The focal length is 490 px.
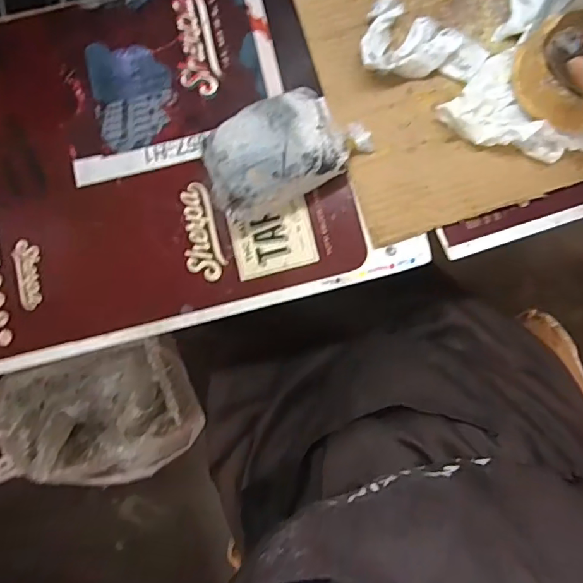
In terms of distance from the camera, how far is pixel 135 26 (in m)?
0.474

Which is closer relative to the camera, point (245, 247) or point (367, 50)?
point (367, 50)

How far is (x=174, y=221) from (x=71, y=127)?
0.136 metres

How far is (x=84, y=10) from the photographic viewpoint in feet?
1.543

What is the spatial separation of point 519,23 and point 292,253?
0.293 metres

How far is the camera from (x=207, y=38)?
0.457m

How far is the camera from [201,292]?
46.5cm

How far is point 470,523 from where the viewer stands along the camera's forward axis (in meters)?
0.233

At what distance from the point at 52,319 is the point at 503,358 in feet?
1.384

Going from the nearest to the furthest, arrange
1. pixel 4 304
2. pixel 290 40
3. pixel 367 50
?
pixel 367 50, pixel 290 40, pixel 4 304

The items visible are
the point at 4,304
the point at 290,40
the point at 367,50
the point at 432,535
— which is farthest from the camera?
the point at 4,304

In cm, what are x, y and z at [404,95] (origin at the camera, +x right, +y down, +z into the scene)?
(10.4, -18.1, 41.7)

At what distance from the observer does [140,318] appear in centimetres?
47.1

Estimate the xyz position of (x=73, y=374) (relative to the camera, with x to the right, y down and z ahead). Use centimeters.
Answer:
(-43.7, 15.6, 112.1)

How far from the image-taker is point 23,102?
18.86 inches

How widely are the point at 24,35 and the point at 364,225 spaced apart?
1.227ft

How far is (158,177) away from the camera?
0.470m

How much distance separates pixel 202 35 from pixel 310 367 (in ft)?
1.194

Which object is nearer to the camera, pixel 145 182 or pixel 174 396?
pixel 145 182

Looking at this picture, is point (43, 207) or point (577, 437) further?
point (43, 207)

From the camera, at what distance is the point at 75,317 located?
1.582ft

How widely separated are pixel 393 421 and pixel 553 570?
0.671 ft

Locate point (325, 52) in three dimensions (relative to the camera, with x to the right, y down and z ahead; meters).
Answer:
(0.032, -0.221, 0.422)
